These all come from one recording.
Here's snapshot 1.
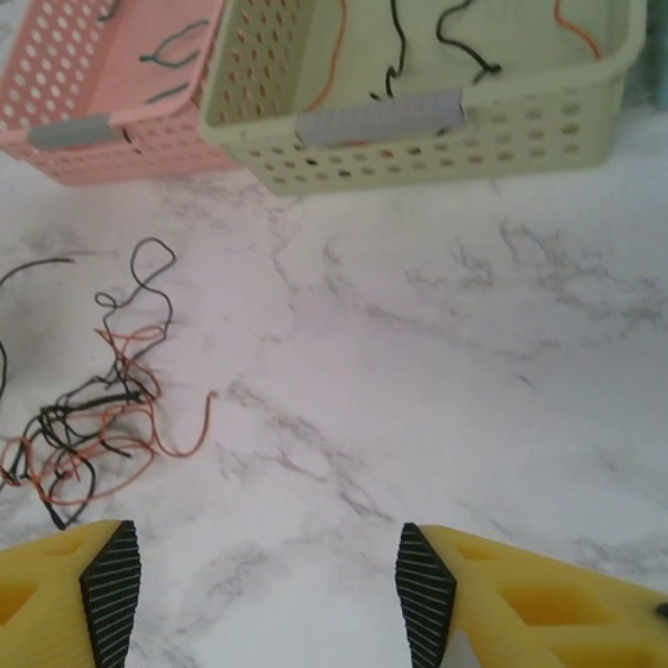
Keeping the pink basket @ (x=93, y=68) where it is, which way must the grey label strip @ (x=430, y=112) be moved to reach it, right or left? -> Left
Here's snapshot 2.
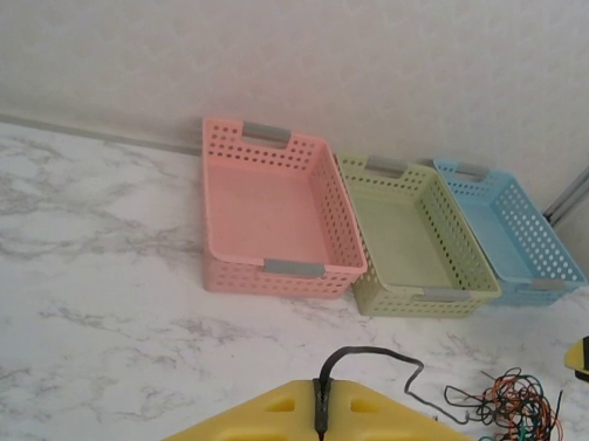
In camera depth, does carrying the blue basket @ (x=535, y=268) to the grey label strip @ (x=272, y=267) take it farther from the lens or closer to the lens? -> Closer
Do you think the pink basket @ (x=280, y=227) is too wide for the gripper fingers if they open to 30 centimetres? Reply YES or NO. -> NO
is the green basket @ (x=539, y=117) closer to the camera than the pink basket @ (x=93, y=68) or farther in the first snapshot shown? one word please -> Closer
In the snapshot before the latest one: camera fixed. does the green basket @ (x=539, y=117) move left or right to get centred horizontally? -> Left
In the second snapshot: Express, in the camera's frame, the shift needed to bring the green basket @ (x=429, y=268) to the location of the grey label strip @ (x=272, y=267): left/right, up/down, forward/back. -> 24.5 centimetres to the left / 0.2 centimetres up / 22.6 centimetres back
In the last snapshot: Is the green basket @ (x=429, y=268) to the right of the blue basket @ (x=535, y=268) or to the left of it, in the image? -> Left
